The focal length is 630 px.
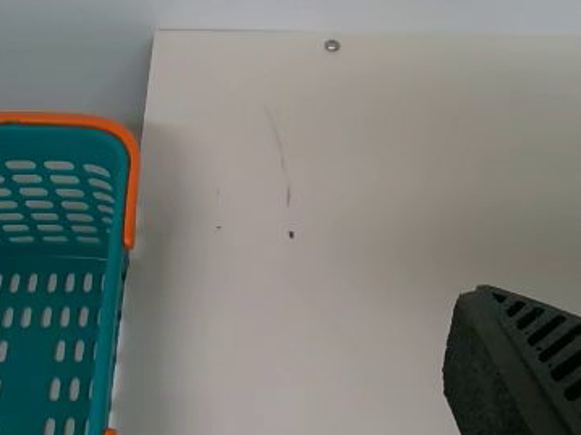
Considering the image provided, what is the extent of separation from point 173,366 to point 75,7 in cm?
34.7

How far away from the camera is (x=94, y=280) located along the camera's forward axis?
1.999ft

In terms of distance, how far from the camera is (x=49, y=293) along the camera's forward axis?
1.982 ft

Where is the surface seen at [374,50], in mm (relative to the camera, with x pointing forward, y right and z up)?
(600, 77, 155)

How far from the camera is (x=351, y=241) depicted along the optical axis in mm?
497

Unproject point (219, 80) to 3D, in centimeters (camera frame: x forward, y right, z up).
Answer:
(57.3, -6.5, 12.3)

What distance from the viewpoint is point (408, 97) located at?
57.3cm

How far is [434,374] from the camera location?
17.56 inches

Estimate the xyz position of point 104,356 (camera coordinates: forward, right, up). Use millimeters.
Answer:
(390, -118, -88)

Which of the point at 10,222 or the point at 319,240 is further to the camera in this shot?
the point at 10,222

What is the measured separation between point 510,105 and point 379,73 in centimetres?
12.0

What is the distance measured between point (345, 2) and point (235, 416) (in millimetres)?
377

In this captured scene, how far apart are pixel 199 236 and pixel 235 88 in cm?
15.3

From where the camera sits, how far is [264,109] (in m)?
0.558

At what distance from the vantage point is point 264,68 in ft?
1.909

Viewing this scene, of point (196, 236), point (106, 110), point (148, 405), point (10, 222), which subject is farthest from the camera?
point (106, 110)

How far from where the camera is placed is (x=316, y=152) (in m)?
0.538

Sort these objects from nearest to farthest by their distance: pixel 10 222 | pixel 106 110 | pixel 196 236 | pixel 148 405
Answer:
pixel 148 405, pixel 196 236, pixel 10 222, pixel 106 110

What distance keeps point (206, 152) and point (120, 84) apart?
18.6 cm

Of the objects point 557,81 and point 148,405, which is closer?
point 148,405

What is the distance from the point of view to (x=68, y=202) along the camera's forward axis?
56.1 centimetres

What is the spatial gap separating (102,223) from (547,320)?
20.48 inches

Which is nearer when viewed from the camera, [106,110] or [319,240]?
[319,240]
